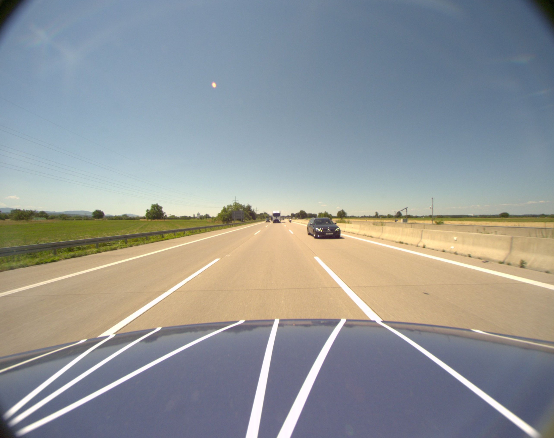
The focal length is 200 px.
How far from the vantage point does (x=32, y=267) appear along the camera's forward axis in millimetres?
7405

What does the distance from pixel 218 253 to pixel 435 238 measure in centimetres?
973

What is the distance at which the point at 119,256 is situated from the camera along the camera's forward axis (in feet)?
31.8

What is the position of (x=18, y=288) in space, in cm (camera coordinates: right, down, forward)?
(-686, 185, 519)

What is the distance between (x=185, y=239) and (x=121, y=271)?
34.4 feet

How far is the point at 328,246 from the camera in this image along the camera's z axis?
1084 cm

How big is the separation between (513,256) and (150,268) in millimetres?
11342

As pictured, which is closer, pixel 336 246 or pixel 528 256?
pixel 528 256

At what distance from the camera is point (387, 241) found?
11786 mm

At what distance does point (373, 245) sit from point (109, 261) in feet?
41.5

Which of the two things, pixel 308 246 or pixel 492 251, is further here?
pixel 308 246

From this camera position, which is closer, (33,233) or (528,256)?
(528,256)

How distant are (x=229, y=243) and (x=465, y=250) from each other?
38.8 feet

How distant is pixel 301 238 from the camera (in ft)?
49.5

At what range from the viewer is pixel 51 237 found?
28436mm

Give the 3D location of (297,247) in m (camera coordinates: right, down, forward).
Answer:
(1.13, 1.56, 10.81)

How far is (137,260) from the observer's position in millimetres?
8497

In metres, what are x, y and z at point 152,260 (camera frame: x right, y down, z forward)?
(-5.39, 1.78, 8.48)

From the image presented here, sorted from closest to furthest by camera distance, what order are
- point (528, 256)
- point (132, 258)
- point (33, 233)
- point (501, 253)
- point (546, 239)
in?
point (528, 256) → point (501, 253) → point (546, 239) → point (132, 258) → point (33, 233)

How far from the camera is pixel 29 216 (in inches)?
3110

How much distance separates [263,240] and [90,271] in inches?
371

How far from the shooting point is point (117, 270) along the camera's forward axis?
689cm

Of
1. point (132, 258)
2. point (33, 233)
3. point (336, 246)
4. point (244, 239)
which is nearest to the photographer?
point (132, 258)
